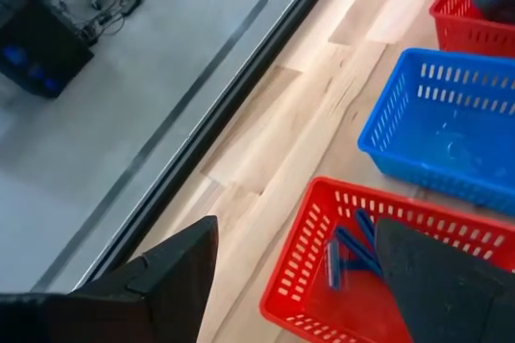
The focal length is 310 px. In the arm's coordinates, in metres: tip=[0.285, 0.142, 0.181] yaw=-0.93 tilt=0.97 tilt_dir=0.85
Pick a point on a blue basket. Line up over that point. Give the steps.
Blue basket: pixel (468, 134)
Spot straight below the gripper: (346, 315)
Error right in the image ~ 0.132 m
Error up in the image ~ 0.145 m
Image right, in the arm's axes = (cos(yaw), sin(yaw)) = (cos(-0.93), sin(-0.93)) = (0.598, -0.802)
Image up, in the arm's axes = (-sin(yaw), cos(yaw)) = (0.802, 0.598)
Move = error right * image right + error up * image up = 0.132 * (0.598, -0.802) + 0.145 * (0.802, 0.598) = (0.195, -0.019) m
New position = tip + move = (0.285, 0.142) + (0.195, -0.019) = (0.480, 0.123) m
Distance to move = sqrt(0.195**2 + (-0.019)**2) = 0.196 m
Lined up to begin with (within 0.02 m)? 0.196 >= 0.02, so no
